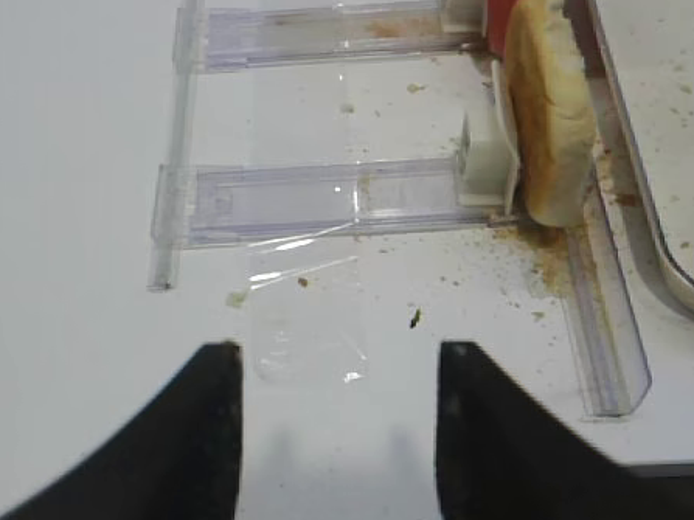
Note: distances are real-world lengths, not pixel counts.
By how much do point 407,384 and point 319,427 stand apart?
0.041 meters

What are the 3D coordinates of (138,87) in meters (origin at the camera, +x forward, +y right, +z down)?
(0.417, -0.115, -0.096)

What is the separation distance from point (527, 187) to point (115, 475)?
0.921 feet

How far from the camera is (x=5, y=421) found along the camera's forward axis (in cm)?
32.5

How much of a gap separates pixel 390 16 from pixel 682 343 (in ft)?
0.785

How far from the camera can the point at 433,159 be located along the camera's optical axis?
0.384 meters

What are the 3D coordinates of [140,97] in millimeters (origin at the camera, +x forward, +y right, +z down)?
(413, -114, -90)

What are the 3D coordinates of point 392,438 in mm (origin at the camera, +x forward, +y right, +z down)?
(313, 18, 72)

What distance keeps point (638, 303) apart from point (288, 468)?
165 mm

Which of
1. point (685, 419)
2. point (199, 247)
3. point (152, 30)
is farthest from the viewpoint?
point (152, 30)

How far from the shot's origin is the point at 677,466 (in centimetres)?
30.2

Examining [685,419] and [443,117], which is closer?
[685,419]

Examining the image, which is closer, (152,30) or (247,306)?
(247,306)

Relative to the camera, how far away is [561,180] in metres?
0.311

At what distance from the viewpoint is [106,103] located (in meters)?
0.411

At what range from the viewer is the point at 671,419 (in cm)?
30.9

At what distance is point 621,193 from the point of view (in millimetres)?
364

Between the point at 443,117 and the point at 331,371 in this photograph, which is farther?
the point at 443,117

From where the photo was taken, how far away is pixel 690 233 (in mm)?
341

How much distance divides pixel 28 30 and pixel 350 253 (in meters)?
0.246

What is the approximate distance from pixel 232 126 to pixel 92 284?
0.362 ft

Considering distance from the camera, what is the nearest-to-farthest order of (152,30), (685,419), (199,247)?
(685,419) < (199,247) < (152,30)

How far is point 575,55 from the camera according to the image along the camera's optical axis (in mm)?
301
